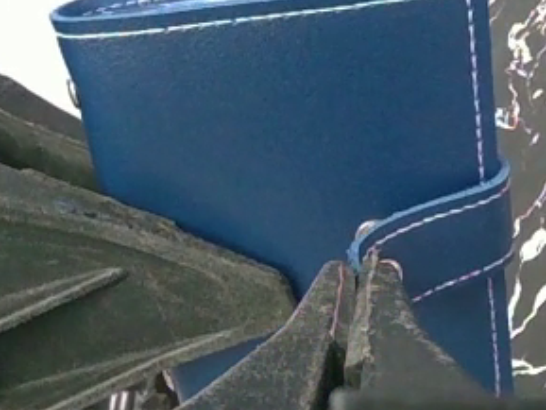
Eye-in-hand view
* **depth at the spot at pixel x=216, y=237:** 0.168 metres
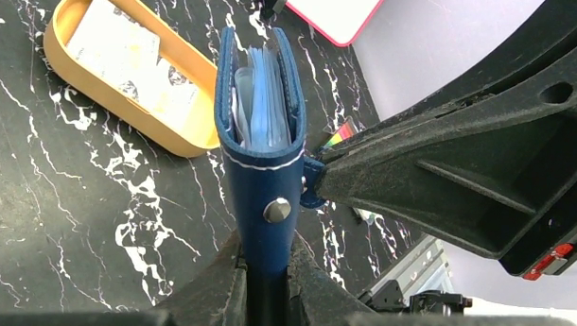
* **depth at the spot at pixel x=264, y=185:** 0.087 metres
